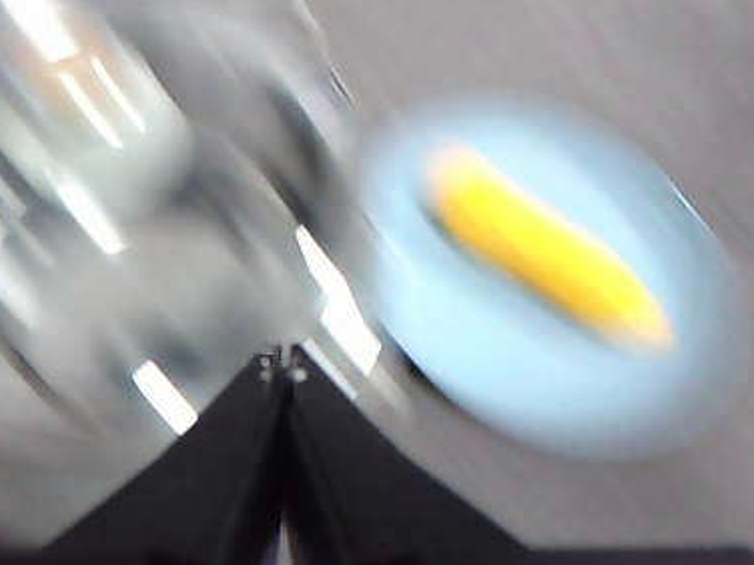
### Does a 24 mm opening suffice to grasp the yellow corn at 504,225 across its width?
no

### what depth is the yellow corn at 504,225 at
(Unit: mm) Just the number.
507

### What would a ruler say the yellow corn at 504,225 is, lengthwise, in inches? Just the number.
6.5

